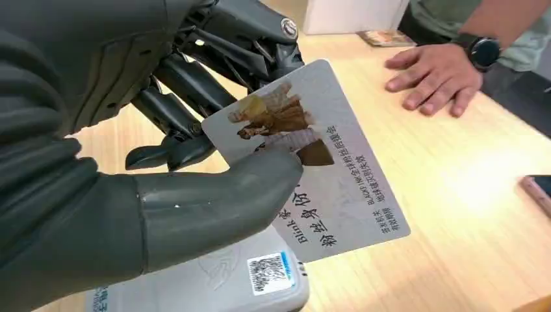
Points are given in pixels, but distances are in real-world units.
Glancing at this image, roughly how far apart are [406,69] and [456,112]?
0.360 ft

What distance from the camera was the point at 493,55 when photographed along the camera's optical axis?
1.301ft

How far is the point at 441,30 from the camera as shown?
2.269 feet

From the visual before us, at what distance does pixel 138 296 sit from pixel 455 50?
0.49m

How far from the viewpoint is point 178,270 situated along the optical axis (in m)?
0.16

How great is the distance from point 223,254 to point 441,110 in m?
0.35

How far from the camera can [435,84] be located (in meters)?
0.37

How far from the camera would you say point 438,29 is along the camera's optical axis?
70.0 centimetres

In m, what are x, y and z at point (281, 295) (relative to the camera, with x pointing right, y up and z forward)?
(0.000, -0.078, 0.163)

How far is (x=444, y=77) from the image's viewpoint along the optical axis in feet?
1.23

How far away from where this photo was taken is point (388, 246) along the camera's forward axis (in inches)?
8.98

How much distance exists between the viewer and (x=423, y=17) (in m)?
0.73

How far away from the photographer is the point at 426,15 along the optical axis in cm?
71.9

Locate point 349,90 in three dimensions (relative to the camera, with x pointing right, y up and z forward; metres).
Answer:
(0.090, 0.094, 0.372)

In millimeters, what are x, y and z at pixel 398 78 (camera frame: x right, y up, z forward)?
(161, 115, 386)

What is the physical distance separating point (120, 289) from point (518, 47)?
854 mm
